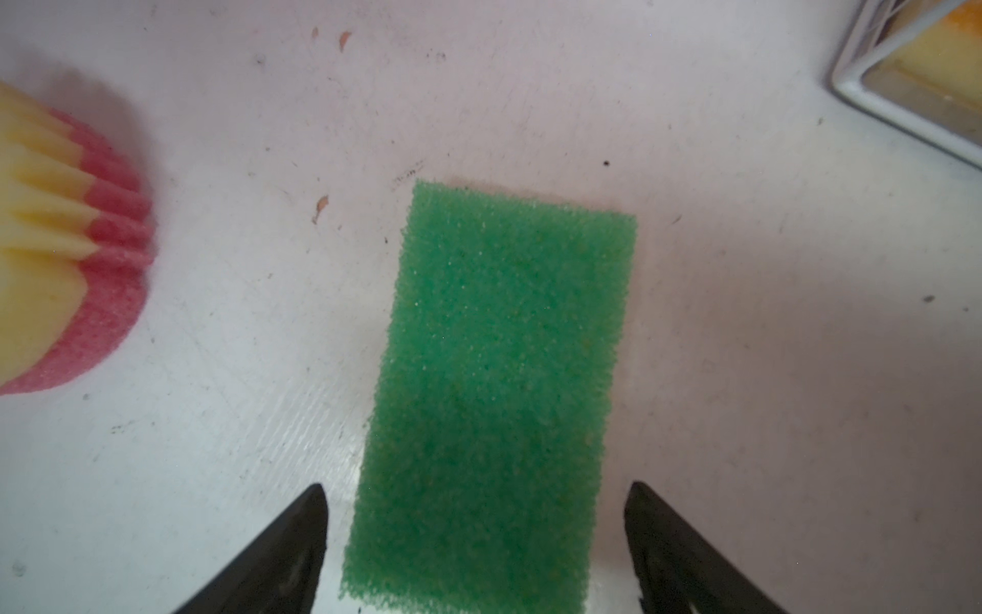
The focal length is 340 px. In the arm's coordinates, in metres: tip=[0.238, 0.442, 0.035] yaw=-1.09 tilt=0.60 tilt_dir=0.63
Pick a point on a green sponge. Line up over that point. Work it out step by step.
Green sponge: at (472, 529)
Spot straight below the gripper: (468, 497)
Offset right in the picture ~ 0.002 m
Offset up in the picture ~ -0.008 m
Picture right, in the arm's axes = (cos(yaw), sin(yaw)) = (cos(-1.09), sin(-1.09)) = (0.462, -0.887)
Picture up, in the arm's axes = (-sin(yaw), cos(yaw)) = (0.887, 0.462)
Move = offset right * picture right + offset up * picture up = 0.002 * (0.462, -0.887) + (-0.008) * (0.887, 0.462) = (-0.006, -0.005) m
Target = tip + move = (0.238, 0.442) + (-0.006, -0.005) = (0.232, 0.437) m
Distance to move = sqrt((-0.006)**2 + (-0.005)**2) = 0.008 m
Already lined up (within 0.02 m)? 0.008 < 0.02, so yes
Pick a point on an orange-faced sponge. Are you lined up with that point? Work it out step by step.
Orange-faced sponge: at (76, 257)
Spot straight below the gripper: (468, 497)
Offset right in the picture ~ -0.124 m
Offset up in the picture ~ 0.067 m
Picture right, in the arm's axes = (cos(yaw), sin(yaw)) = (cos(-1.09), sin(-1.09)) = (0.462, -0.887)
Picture up, in the arm's axes = (-sin(yaw), cos(yaw)) = (0.887, 0.462)
Move = offset right * picture right + offset up * picture up = -0.124 * (0.462, -0.887) + 0.067 * (0.887, 0.462) = (0.002, 0.141) m
Target = tip + move = (0.238, 0.442) + (0.002, 0.141) = (0.240, 0.583) m
Distance to move = sqrt(0.002**2 + 0.141**2) = 0.141 m
Lined up (within 0.02 m)? 0.141 >= 0.02, so no
